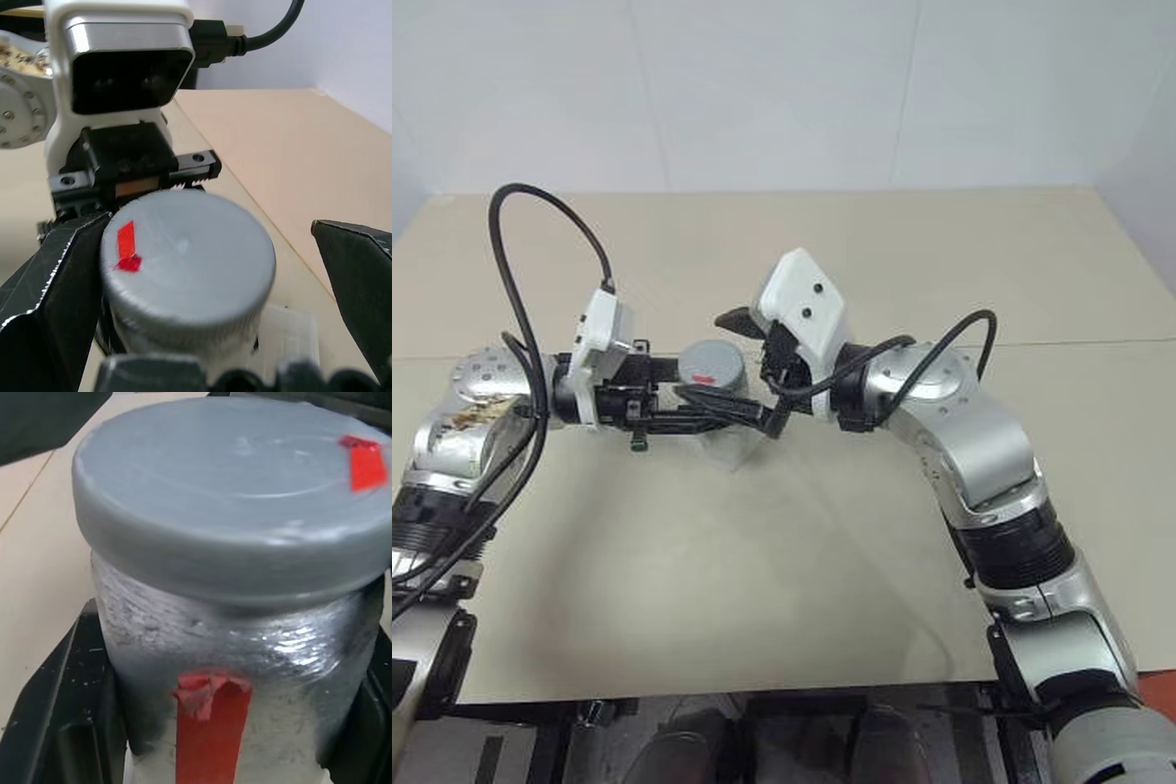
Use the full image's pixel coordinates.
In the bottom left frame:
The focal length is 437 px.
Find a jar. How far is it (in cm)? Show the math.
Pixel: (233, 721)
Endpoints: (100, 619), (381, 603)
Apparent size = sqrt((381 - 100)^2 + (619 - 603)^2) = 281 px
True size: about 3.9 cm
Distance = focal length * true size / apparent size = 437 * 3.9 / 281 = 6.1 cm
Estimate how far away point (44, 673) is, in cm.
6.7
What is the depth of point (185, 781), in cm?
7.0
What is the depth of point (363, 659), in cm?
6.1
